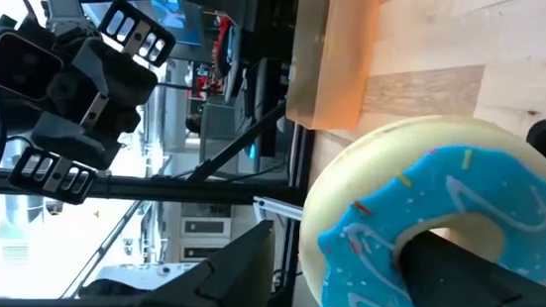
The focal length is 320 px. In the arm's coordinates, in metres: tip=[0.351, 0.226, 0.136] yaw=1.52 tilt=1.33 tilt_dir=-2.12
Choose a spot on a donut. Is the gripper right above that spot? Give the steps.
Donut: pixel (441, 238)
Going straight down, the gripper lands: right of the image
Error right in the image ≈ 0.027 m (as if seen from straight overhead; perspective puts the point's pixel left of the landing spot)
Error up in the image ≈ 0.000 m
Image right, in the arm's axes = (cos(yaw), sin(yaw)) = (cos(1.52), sin(1.52)) = (0.051, 0.999)
Image up, in the arm's axes = (-sin(yaw), cos(yaw)) = (-0.999, 0.051)
Move = error right × image right + error up × image up = 0.027 × (0.051, 0.999) + 0.000 × (-0.999, 0.051) = (0.001, 0.027) m
New position = tip + move = (0.351, 0.226) + (0.001, 0.027) = (0.352, 0.253) m
Distance to move = √(0.001² + 0.027²) = 0.027 m
Lined up (within 0.02 m)? 0.027 ≥ 0.02, so no
